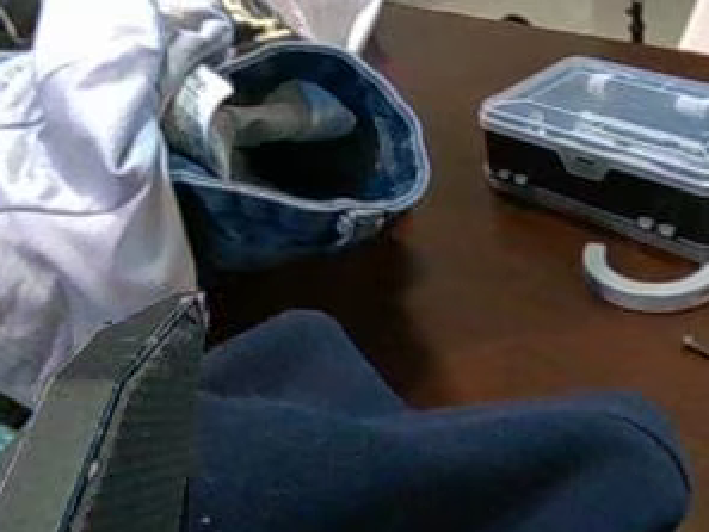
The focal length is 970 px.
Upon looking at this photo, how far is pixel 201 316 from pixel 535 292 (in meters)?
0.33

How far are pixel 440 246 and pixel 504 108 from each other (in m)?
0.09

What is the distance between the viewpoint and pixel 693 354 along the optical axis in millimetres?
370

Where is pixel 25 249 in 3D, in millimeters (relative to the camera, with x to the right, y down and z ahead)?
(-94, -5, 286)

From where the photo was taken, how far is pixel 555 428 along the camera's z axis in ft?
0.62

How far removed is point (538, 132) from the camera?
0.47 m

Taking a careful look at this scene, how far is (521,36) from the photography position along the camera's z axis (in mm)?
701

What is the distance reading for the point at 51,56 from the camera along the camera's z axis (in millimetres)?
315

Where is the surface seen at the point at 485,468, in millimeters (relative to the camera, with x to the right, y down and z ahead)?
(25, 38, 186)

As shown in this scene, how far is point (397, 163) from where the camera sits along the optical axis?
14.01 inches

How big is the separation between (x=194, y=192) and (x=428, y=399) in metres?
0.13

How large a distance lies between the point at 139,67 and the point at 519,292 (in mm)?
193

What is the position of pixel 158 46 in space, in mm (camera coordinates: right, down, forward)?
(-65, -74, 326)

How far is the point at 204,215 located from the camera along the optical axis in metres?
0.32

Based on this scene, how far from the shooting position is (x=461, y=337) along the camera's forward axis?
40.4 centimetres

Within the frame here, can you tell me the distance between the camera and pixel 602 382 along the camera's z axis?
0.37 m

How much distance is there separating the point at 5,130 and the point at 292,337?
116 mm
